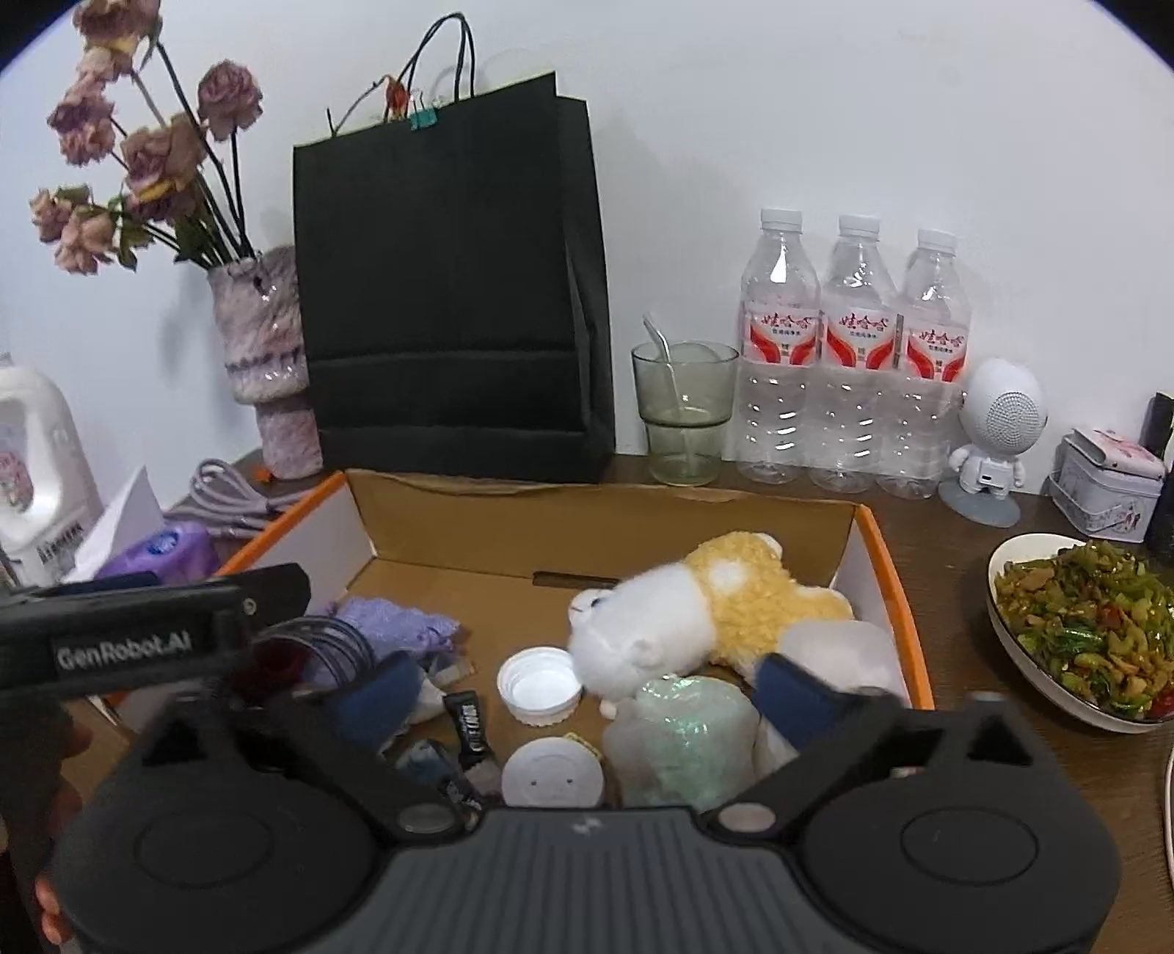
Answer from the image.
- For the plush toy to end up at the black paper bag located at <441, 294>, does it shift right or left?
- Left
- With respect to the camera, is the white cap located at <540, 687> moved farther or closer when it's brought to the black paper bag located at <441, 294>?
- Farther
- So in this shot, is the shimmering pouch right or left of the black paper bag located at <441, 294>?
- Right
